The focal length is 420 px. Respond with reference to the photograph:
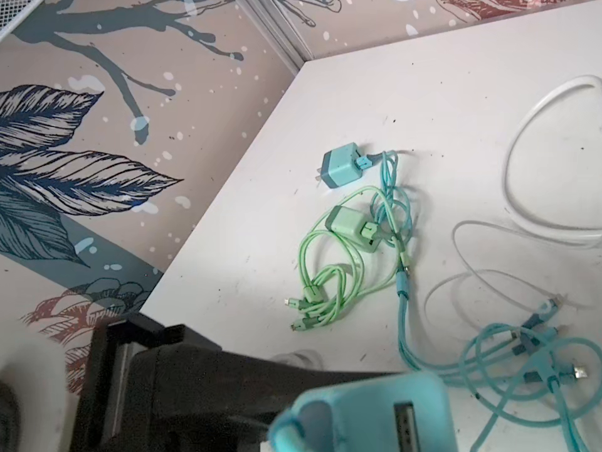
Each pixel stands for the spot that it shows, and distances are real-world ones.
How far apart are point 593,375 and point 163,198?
2.226 ft

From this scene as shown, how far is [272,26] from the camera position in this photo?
2.695 ft

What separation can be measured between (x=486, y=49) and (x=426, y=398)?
0.492m

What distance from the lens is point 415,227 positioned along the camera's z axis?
1.338 ft

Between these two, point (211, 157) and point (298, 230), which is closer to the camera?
point (298, 230)

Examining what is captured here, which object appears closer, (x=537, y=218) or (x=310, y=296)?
(x=537, y=218)

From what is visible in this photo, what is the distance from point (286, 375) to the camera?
131 mm

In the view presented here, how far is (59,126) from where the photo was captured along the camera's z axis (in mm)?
674

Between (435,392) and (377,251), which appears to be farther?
(377,251)

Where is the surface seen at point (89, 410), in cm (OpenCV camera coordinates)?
(-6.2, 5.2, 13.9)

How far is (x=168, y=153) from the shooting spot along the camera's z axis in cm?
76.1

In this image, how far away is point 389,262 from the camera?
40.6 centimetres

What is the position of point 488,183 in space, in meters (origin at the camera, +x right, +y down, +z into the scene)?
(0.178, -0.037, 0.375)

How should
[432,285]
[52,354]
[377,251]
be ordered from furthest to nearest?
[377,251] → [432,285] → [52,354]

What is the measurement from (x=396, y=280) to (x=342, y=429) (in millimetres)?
281

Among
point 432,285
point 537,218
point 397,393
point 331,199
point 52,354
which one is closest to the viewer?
point 52,354

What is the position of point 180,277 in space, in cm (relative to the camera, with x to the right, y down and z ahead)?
(-17.1, 7.3, 66.6)

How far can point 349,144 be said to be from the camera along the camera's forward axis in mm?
518

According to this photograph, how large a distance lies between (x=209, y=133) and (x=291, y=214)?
0.306 meters

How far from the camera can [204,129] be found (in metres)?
0.791

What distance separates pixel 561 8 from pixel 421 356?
0.393 metres

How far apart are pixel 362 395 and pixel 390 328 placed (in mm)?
274

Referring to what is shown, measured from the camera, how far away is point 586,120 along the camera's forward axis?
33.9cm
